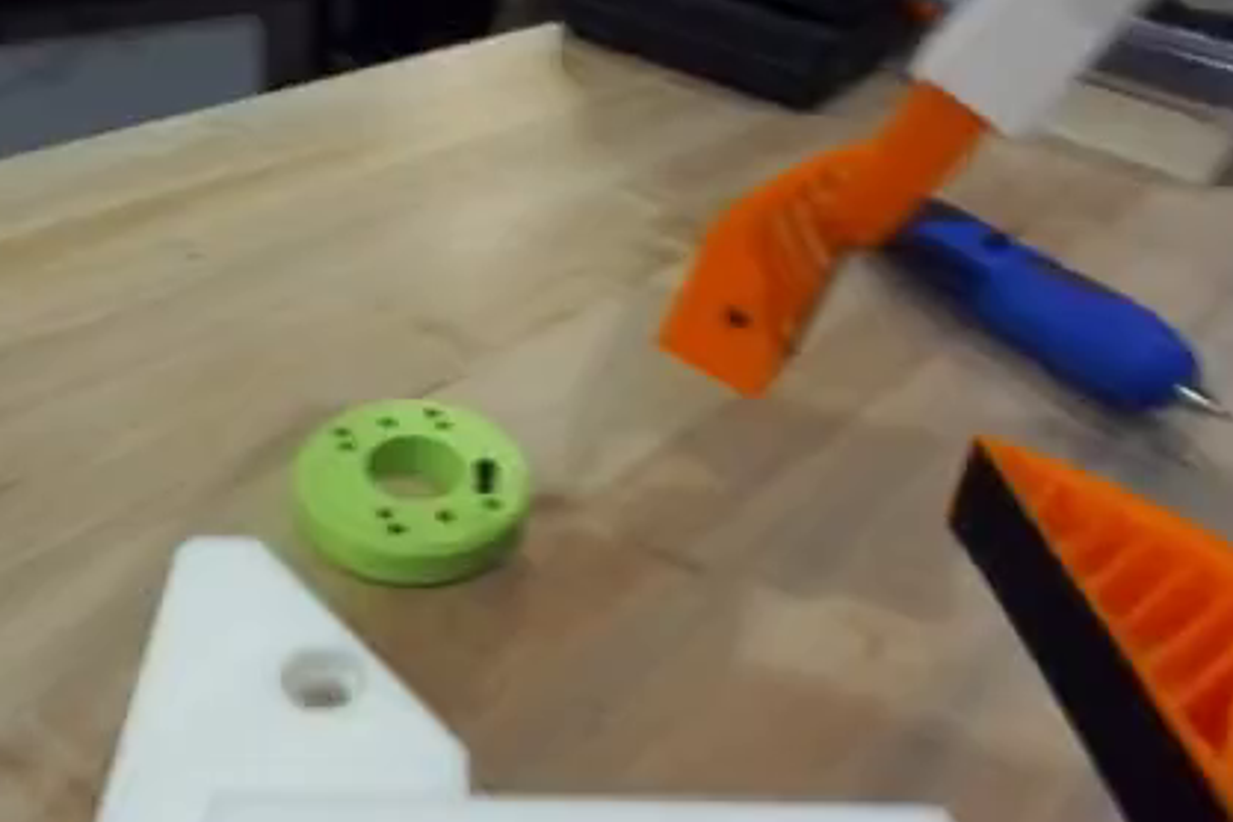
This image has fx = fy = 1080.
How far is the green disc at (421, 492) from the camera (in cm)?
39.9
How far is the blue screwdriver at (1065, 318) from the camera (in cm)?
51.2
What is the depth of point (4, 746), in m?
0.321
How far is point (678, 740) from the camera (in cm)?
34.4
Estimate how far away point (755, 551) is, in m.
0.416
